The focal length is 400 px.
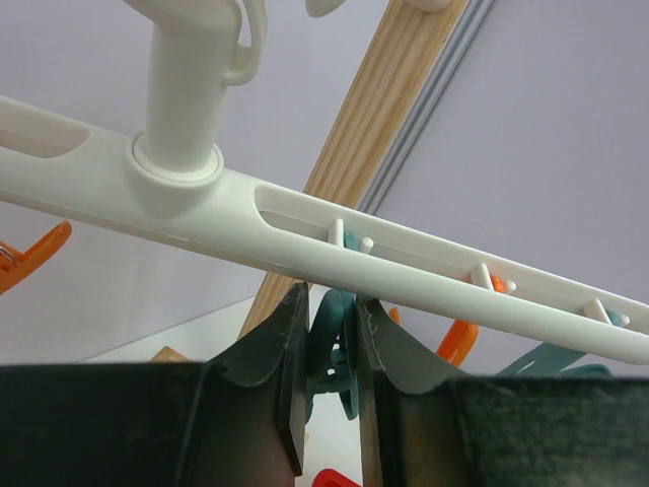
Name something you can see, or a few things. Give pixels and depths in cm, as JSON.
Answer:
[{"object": "teal clip", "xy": [340, 349], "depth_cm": 12.8}]

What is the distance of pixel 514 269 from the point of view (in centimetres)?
14.1

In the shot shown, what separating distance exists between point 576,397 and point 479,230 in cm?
73.4

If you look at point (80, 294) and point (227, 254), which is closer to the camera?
point (227, 254)

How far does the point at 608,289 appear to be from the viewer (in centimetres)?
60.6

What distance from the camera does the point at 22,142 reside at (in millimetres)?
103

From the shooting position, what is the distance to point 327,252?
110 millimetres

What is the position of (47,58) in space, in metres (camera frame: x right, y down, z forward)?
(-0.213, -0.140, 0.295)

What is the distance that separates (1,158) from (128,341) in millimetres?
553

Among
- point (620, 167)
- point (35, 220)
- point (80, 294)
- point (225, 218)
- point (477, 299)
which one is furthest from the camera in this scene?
point (620, 167)

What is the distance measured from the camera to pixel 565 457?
0.03 metres

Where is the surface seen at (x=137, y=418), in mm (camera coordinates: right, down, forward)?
(-15, 14, 32)

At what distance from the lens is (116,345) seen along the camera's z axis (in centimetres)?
56.2

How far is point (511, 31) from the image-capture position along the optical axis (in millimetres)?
629

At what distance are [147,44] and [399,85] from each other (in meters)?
0.22

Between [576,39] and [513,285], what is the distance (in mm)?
621

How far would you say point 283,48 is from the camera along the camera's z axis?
17.34 inches

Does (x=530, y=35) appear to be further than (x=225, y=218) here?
Yes
